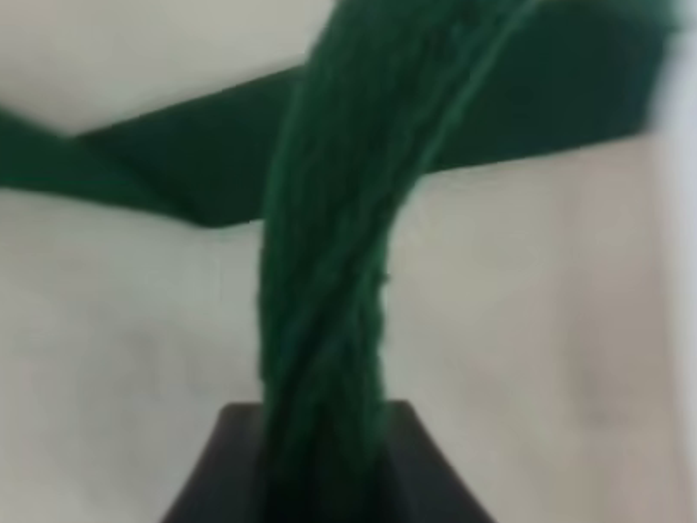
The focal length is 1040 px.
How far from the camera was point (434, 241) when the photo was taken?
1.119 feet

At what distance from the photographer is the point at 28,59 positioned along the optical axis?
32.5 centimetres

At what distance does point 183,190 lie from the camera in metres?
0.332

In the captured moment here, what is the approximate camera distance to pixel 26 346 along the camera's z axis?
0.335 meters

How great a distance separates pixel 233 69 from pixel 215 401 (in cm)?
10.8

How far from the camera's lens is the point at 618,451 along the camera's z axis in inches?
13.74

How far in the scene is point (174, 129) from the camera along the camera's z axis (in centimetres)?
33.0

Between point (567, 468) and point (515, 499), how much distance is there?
1.9 centimetres

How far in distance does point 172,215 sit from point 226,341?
0.146 feet

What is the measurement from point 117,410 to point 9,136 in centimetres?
9.5

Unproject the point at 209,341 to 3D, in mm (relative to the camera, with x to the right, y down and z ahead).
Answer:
(-45, 26, 339)

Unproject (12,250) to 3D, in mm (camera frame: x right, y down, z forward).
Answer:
(-108, -3, 332)

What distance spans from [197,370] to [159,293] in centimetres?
2.8

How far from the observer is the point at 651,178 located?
342 mm

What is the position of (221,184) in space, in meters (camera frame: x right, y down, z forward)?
(-0.041, -0.024, 0.332)

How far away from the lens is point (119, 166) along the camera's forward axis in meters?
0.330

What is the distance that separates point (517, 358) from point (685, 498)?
0.229 feet

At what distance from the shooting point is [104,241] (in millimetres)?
334
